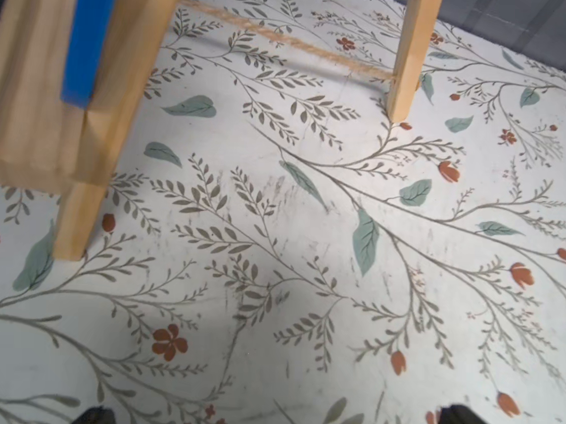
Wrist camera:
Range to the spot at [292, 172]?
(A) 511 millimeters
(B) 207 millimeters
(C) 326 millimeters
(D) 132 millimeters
B
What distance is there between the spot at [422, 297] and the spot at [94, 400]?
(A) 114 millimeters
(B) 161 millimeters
B
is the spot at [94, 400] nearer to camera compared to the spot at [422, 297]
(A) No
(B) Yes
B
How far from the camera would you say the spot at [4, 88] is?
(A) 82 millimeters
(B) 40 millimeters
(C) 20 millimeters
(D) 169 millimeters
A
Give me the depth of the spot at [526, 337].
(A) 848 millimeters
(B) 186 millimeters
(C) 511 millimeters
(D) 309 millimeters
B
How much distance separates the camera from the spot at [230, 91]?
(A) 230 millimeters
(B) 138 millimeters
A
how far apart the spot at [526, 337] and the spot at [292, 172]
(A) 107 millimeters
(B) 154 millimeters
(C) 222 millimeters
B
